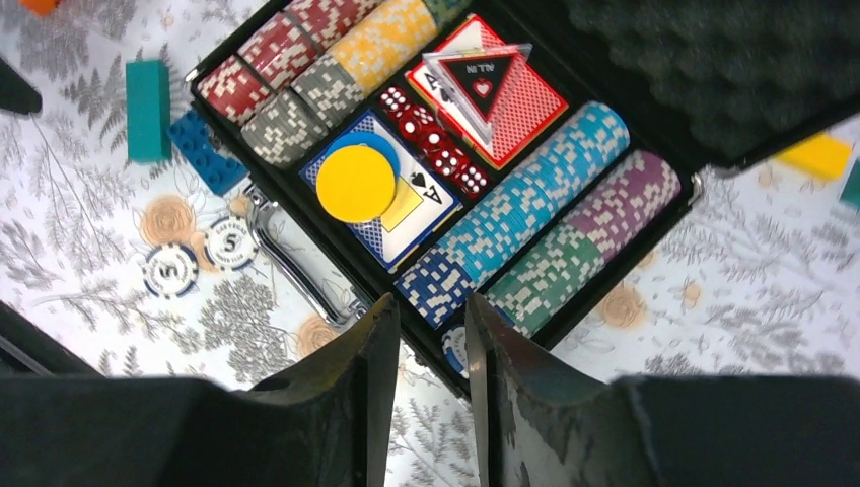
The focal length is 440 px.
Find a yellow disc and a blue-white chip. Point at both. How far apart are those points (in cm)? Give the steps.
Yellow disc: at (356, 185), depth ≈ 27.7 cm
Blue-white chip: at (171, 269), depth ≈ 31.4 cm
Gap in the image plane ≈ 15.1 cm
Depth gap = 31.4 - 27.7 = 3.7 cm
Distance = sqrt(gap in the image plane^2 + depth gap^2) = sqrt(15.1^2 + 3.7^2) = 15.5 cm
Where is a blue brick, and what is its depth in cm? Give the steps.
Location: (222, 171)
Opposite edges: (177, 120), (233, 185)
Size in pixels = sqrt((233 - 177)^2 + (185 - 120)^2) = 86 px
Physical size ≈ 6.5 cm
Depth = focal length * physical size / size in pixels = 440 * 6.5 / 86 = 33.3 cm
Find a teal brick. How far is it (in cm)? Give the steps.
Location: (147, 83)
Opposite edges: (127, 111), (169, 110)
Size in pixels = sqrt((169 - 127)^2 + (111 - 110)^2) = 42 px
Physical size ≈ 2.9 cm
Depth = focal length * physical size / size in pixels = 440 * 2.9 / 42 = 30.4 cm
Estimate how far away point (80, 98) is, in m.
0.333
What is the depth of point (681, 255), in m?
0.305
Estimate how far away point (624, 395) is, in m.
0.033
